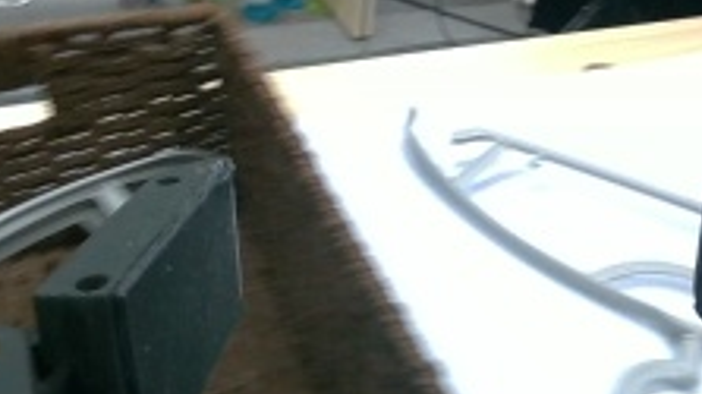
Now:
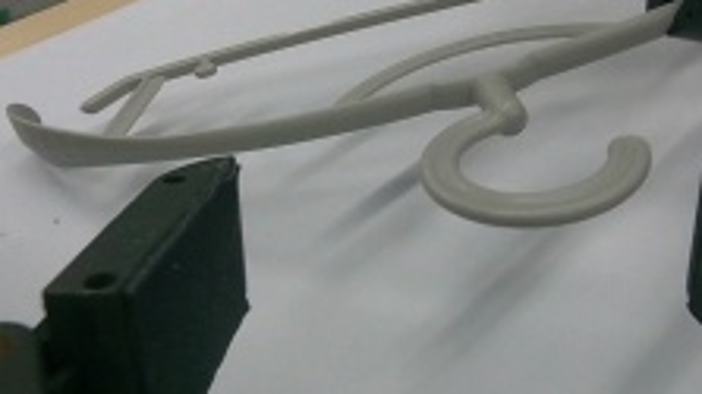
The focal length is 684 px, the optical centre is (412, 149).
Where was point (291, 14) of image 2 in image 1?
[598, 150]
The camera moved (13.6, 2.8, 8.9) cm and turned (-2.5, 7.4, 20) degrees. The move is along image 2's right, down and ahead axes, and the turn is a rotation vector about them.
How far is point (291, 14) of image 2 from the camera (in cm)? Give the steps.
Same point in image 1: (598, 150)
Lens distortion: small
Without the rotation = (598, 150) rotated by (2.5, -7.4, -20) degrees = (492, 74)
Disparity in x = 492 - 291 = 201 px
Pixels from centre = 492 - 412 = 80 px
Depth = (focal length · move right - pixels from centre · move ahead) / disparity = (684 · 13.6 - 80 · 8.9) / 201 = (9302.4 - 712) / 201 = 8590.4 / 201 = 42.7 cm
